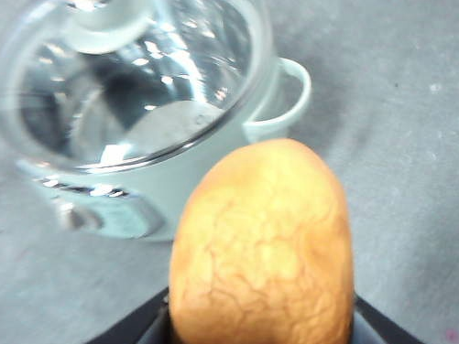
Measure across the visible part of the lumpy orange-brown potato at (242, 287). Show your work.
Physical size ≈ 4.5 cm
Edge pixels: (169, 286), (351, 290)
Apparent size = √((351 - 169)² + (290 - 286)²) = 182 px
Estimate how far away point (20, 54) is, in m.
0.363
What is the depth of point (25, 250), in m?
0.425
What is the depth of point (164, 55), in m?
0.429
